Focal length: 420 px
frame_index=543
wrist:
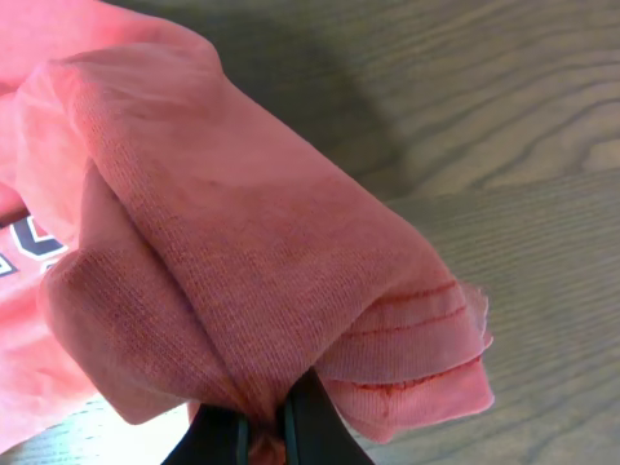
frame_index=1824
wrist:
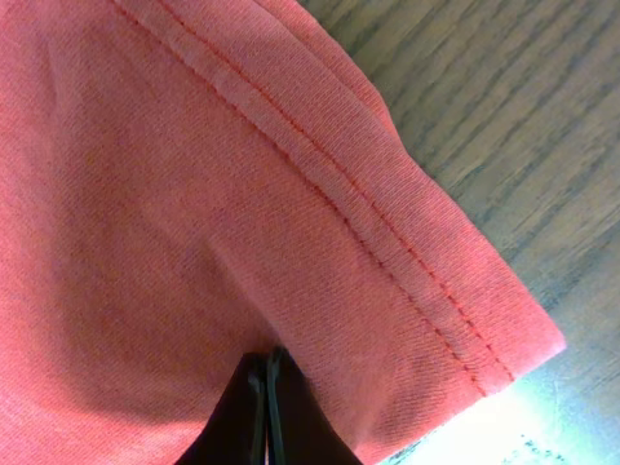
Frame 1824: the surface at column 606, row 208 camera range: 9.3 centimetres.
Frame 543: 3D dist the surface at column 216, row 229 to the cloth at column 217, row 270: 1.1 centimetres.
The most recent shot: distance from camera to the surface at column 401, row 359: 9.3 centimetres.
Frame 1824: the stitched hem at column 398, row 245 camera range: 9.0 centimetres.
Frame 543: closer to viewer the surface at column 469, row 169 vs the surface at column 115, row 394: The surface at column 115, row 394.
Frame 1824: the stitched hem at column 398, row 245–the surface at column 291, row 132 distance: 3.2 centimetres.
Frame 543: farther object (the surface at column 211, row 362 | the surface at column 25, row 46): The surface at column 25, row 46.
